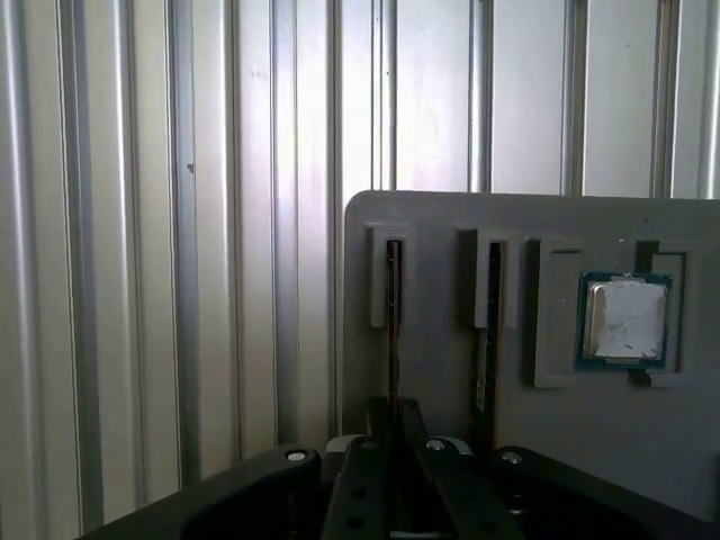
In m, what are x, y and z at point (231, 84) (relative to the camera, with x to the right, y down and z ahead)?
(-0.051, -0.074, 0.172)

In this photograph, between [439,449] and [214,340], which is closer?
[439,449]

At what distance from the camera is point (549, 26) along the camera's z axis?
17.8 centimetres

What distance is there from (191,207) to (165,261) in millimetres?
24

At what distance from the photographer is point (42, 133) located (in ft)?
0.554

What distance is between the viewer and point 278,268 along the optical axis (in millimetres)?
178

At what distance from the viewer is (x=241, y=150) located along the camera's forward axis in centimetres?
17.4

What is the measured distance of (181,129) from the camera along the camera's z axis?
173 millimetres

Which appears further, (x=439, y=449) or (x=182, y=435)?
(x=182, y=435)

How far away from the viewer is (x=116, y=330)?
0.575 feet

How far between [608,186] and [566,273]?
47mm

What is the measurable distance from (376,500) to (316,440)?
101 millimetres

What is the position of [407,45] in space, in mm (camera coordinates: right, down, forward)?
(19, -91, 176)

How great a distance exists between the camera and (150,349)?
0.579 feet

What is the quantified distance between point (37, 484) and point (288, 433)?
4.02 inches

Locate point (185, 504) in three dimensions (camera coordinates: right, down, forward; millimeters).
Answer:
(-33, 43, 83)

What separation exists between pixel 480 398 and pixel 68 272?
0.550 feet

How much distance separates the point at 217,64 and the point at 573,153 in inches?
5.79

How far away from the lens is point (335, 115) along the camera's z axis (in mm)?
176

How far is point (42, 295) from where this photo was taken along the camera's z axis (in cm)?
17.3

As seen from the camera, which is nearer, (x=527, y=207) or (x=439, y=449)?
(x=439, y=449)
